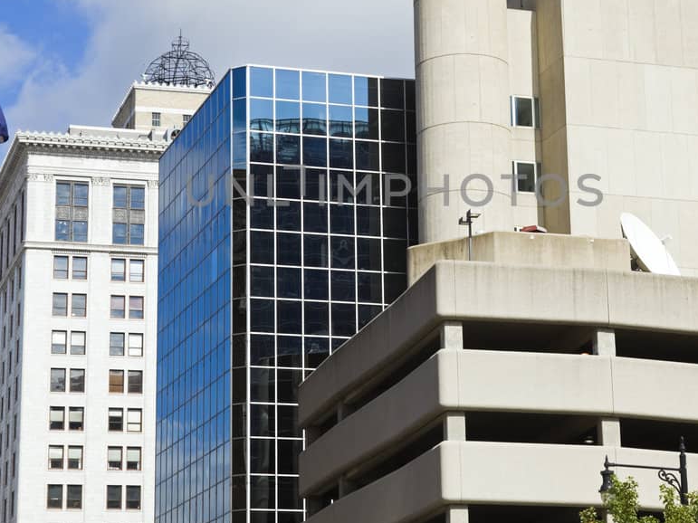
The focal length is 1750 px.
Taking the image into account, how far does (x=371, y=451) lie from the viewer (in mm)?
68321

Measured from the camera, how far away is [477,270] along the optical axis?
63.2 m

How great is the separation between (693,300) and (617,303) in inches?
123

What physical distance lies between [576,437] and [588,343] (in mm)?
3614

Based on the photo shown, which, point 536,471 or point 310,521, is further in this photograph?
point 310,521

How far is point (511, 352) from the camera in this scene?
63453 millimetres

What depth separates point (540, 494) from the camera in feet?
199

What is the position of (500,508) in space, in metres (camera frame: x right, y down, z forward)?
(5.65, 9.19, 65.47)

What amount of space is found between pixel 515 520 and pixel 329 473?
31.8ft

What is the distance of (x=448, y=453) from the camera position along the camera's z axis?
6056 centimetres

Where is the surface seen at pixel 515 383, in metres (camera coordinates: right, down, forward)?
(5.89, 4.30, 61.81)

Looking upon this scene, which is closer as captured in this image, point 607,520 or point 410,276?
point 607,520

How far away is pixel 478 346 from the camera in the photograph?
65.0 metres

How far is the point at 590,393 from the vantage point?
62.0 metres

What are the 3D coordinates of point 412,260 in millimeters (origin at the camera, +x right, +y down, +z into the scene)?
(2723, -60, 74899)

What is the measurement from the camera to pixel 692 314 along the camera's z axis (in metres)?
64.5

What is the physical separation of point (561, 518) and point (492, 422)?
171 inches

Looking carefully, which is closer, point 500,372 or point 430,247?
point 500,372

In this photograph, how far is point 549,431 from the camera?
217 ft

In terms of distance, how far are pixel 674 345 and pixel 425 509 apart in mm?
12083

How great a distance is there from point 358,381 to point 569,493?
13.3 metres
